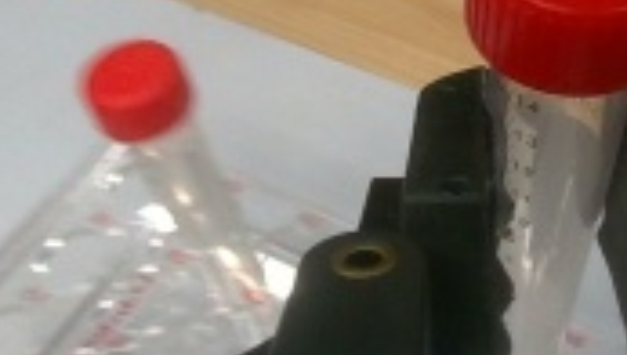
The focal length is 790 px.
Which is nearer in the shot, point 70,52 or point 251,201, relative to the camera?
point 251,201

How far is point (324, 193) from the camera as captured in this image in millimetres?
302

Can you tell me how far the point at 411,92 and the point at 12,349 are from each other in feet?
0.577

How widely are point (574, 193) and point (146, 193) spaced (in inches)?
6.34

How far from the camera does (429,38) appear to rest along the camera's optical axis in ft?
1.204

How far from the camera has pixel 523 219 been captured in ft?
0.281

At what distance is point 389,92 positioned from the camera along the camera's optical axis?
32.5cm

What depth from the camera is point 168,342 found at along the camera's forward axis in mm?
201

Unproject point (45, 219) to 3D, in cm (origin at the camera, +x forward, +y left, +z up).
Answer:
(22.5, 6.8, -1.0)

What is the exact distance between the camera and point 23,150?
338 mm

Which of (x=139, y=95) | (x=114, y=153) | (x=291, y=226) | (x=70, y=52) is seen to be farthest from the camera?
(x=70, y=52)

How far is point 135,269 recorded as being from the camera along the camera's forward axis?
21.4 centimetres

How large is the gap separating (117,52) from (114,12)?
0.213m

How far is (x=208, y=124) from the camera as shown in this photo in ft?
1.083

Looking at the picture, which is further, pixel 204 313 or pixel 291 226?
pixel 291 226

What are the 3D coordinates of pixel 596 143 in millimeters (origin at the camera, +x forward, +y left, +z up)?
(76, -28, 3)

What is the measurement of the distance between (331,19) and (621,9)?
33.3 centimetres

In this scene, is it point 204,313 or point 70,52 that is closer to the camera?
point 204,313

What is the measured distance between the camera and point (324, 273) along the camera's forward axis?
71mm

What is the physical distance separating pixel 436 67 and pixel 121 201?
0.176 m

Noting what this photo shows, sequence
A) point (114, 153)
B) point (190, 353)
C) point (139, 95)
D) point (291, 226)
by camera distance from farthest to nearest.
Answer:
point (291, 226), point (114, 153), point (190, 353), point (139, 95)

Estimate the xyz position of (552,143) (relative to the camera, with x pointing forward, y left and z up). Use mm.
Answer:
(75, -23, 3)
